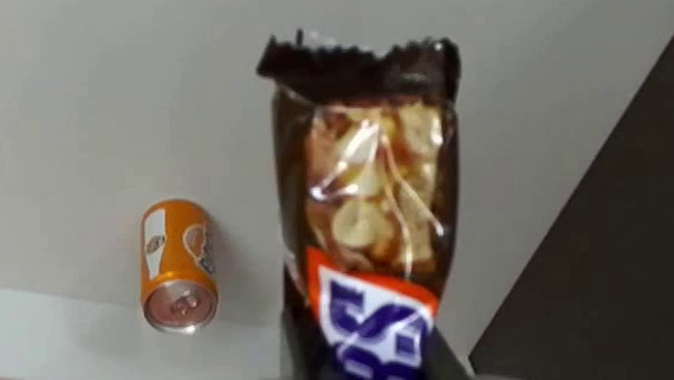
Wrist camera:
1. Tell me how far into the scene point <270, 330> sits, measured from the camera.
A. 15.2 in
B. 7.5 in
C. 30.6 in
C.
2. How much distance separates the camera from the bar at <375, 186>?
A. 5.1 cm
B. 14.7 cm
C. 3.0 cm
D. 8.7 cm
B.
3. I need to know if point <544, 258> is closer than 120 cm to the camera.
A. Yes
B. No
A.
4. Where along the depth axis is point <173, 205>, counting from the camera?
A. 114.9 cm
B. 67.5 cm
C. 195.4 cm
B.
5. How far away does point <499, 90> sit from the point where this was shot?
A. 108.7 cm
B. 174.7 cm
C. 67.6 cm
C.
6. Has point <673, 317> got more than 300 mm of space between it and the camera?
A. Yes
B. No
A.
